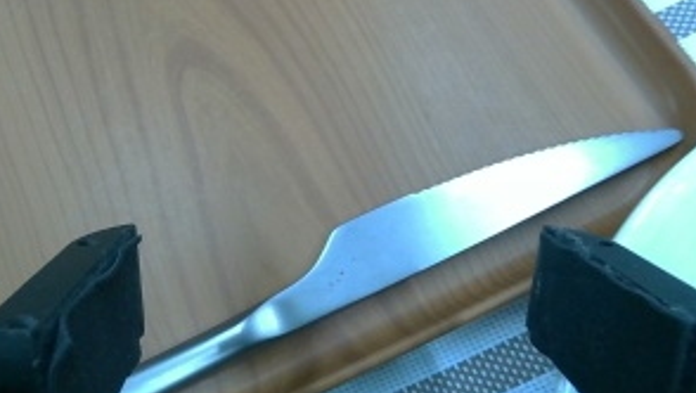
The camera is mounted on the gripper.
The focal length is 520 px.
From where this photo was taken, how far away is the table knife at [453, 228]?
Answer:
142 millimetres
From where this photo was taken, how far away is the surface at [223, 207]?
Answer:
150 millimetres
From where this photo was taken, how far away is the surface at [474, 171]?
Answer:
147 millimetres
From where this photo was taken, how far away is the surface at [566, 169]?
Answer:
147 millimetres
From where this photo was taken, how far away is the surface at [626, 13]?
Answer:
160 millimetres
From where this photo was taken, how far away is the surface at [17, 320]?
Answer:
60 millimetres
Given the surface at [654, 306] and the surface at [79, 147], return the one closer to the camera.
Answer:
The surface at [654, 306]
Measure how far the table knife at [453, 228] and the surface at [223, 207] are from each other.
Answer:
66 millimetres
